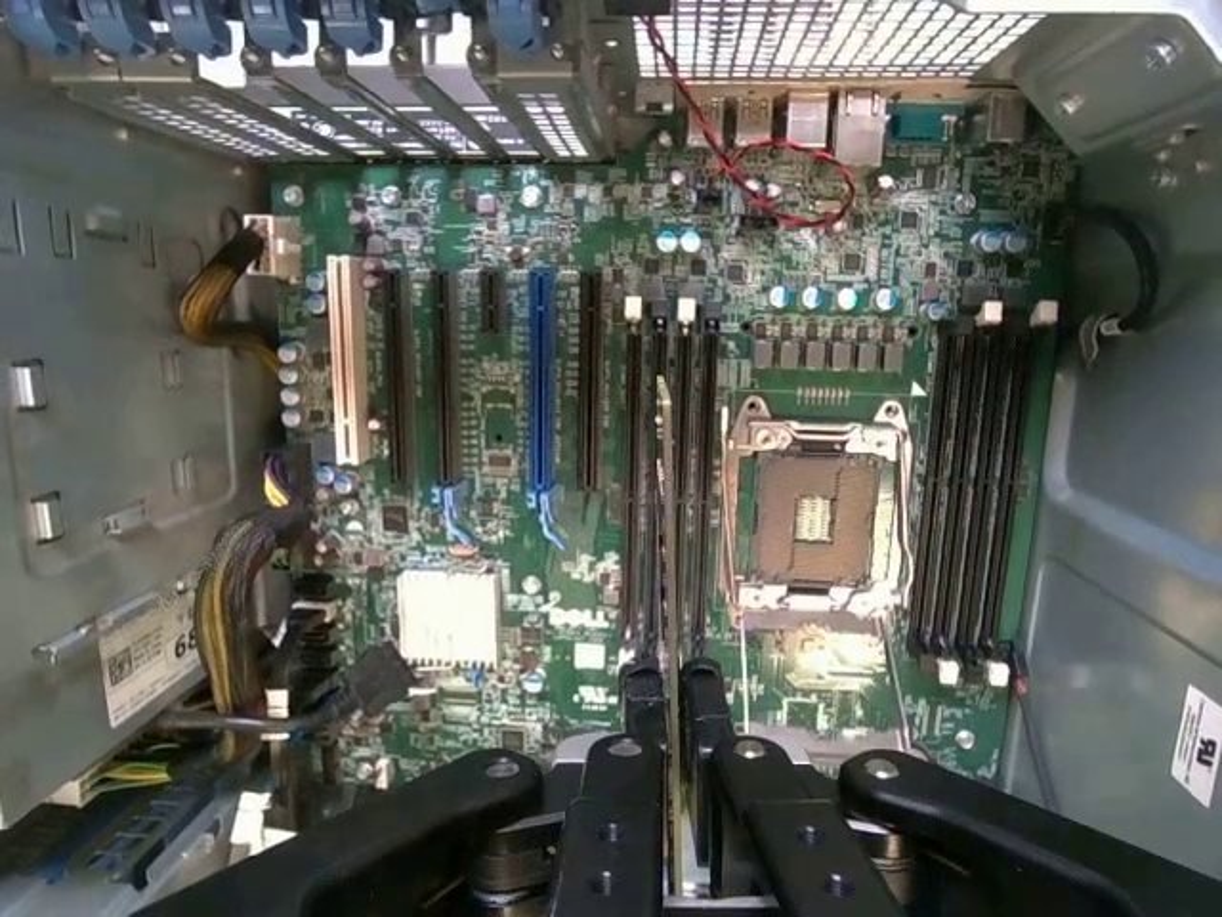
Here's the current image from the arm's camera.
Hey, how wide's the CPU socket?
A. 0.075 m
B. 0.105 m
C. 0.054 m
A
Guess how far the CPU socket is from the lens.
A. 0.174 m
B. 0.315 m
B
